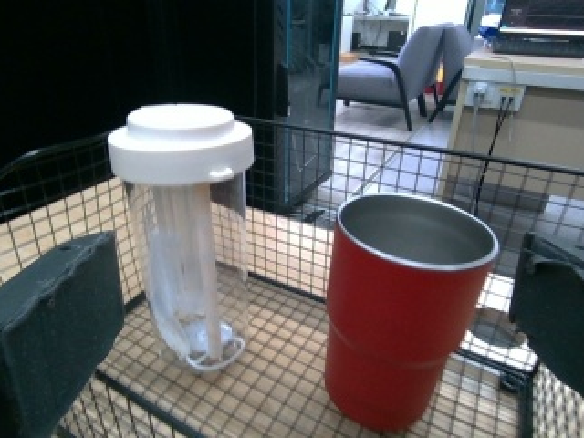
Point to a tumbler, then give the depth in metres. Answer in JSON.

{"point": [187, 239], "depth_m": 0.230}

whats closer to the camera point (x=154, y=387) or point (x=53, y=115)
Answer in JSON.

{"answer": "point (x=154, y=387)"}

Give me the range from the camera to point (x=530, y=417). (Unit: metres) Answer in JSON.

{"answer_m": 0.261}

